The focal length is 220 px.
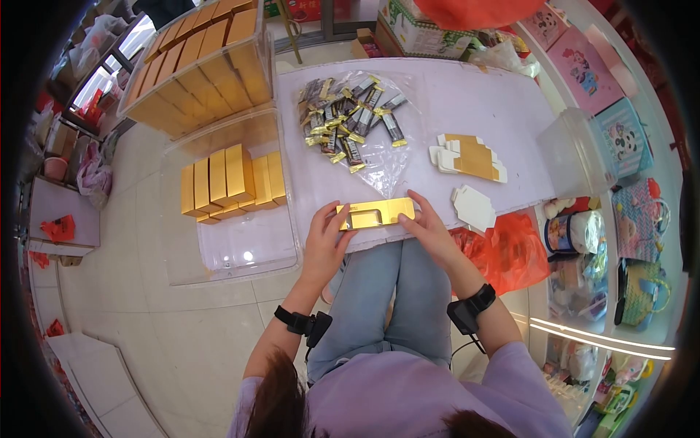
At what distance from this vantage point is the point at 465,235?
0.82 metres

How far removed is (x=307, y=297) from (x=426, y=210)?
0.849ft

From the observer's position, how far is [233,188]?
33.7cm

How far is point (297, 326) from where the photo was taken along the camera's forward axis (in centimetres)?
33.7

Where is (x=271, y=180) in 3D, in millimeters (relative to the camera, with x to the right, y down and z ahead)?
(-160, -75, 390)

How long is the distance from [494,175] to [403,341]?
1.492 ft

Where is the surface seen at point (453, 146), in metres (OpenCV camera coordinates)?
(0.219, -0.169, 0.454)

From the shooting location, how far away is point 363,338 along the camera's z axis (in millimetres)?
467

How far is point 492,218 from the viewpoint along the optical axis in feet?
1.48

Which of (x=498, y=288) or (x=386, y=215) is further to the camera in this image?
(x=498, y=288)

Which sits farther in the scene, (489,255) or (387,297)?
(489,255)

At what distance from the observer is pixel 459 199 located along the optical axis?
45.2 centimetres

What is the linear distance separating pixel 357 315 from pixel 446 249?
0.815 feet

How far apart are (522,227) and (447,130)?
2.374 ft

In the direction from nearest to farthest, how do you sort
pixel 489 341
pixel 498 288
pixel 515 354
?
pixel 515 354
pixel 489 341
pixel 498 288

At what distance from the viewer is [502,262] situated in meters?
0.86

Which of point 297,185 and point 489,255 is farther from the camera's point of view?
point 489,255

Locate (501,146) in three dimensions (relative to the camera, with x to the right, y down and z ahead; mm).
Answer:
(391, -199, 490)

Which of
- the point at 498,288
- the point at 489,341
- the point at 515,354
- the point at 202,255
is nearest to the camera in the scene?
the point at 515,354

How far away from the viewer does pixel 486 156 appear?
470 mm

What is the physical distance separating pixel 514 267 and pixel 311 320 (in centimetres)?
87.5

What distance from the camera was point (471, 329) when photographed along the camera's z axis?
12.33 inches

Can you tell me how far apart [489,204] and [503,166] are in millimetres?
115
